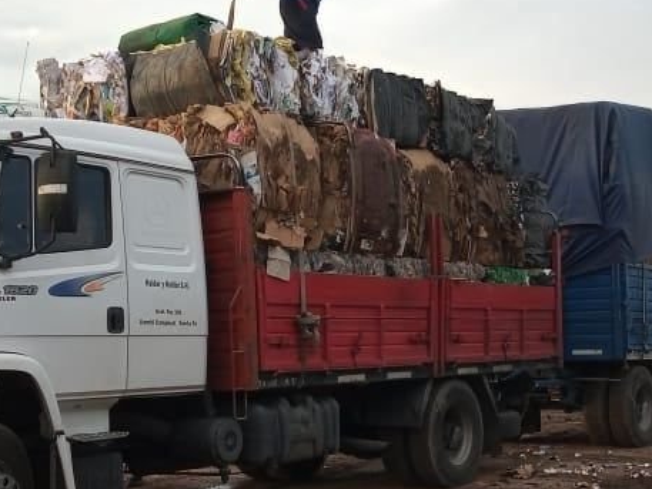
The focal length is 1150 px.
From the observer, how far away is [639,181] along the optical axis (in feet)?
46.0

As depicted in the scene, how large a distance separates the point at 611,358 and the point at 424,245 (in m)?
4.19

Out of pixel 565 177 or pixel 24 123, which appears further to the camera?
pixel 565 177

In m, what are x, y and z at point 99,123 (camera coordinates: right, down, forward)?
(-1.49, -0.79, 7.67)

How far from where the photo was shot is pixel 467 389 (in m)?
10.7

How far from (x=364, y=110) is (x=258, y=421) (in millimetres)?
2903

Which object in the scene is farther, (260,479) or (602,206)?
(602,206)

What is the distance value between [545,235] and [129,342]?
5.88 m

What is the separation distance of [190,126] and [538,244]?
4.81 meters

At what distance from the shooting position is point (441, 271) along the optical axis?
10233mm

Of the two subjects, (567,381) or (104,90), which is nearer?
(104,90)

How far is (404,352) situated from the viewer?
9770mm

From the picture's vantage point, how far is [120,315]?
24.3ft

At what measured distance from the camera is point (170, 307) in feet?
25.6

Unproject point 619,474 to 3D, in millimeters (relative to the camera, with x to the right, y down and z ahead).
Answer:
(2856, 2230, 10983)

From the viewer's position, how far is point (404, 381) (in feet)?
33.3

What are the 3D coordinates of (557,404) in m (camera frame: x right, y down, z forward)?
(2.79, 1.93, 13.71)

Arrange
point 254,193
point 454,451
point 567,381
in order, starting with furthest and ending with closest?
point 567,381
point 454,451
point 254,193

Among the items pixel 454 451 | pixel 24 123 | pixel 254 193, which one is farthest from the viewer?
pixel 454 451

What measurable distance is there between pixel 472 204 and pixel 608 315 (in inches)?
132

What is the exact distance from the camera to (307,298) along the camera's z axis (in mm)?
8627

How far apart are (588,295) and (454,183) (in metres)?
3.70

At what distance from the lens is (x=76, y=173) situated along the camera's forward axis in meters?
7.00
